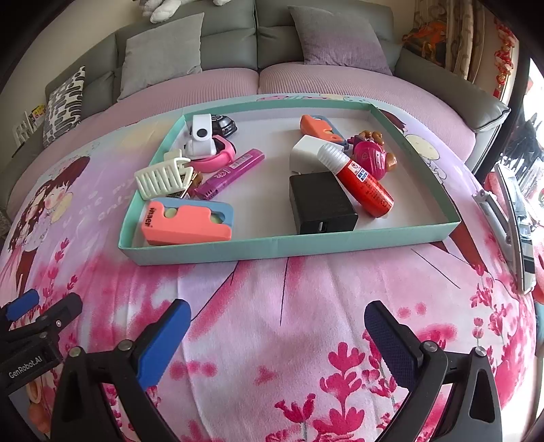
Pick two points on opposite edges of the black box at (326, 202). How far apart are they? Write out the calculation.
Physical size ≈ 4.3 cm
Edges: (292, 205), (350, 200)
Size in the image = √((350 − 292)² + (205 − 200)²) = 58 px
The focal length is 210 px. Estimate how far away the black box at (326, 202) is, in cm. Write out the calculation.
Distance from the camera = focal length × physical size / size in the image = 210 × 4.3 / 58 = 15.6 cm
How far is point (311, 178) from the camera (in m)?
0.160
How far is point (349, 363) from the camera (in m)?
0.108
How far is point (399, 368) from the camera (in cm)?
6.4
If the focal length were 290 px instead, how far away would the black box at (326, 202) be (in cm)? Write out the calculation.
Distance from the camera = focal length × physical size / size in the image = 290 × 4.3 / 58 = 21.5 cm
